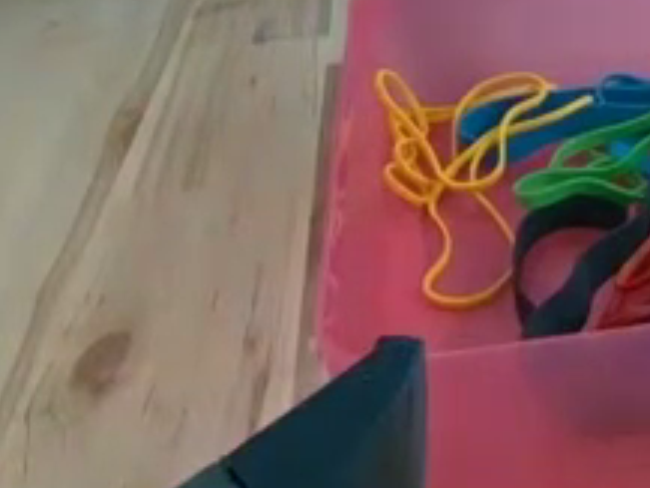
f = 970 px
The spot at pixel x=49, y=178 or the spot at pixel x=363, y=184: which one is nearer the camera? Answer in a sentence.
Between the spot at pixel x=49, y=178 and the spot at pixel x=363, y=184, the one more in the foreground is the spot at pixel x=363, y=184.
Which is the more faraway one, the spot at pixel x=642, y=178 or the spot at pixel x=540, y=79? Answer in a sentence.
Between the spot at pixel x=642, y=178 and the spot at pixel x=540, y=79, the object deeper in the scene is the spot at pixel x=540, y=79.
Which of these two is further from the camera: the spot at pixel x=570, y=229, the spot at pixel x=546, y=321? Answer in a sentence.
Looking at the spot at pixel x=570, y=229 and the spot at pixel x=546, y=321, the one further back is the spot at pixel x=570, y=229.
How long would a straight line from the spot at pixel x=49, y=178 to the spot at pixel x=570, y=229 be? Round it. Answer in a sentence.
The actual distance between the spot at pixel x=49, y=178 and the spot at pixel x=570, y=229 is close to 22cm.
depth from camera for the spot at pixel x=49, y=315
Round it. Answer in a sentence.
The spot at pixel x=49, y=315 appears at a camera distance of 36cm.
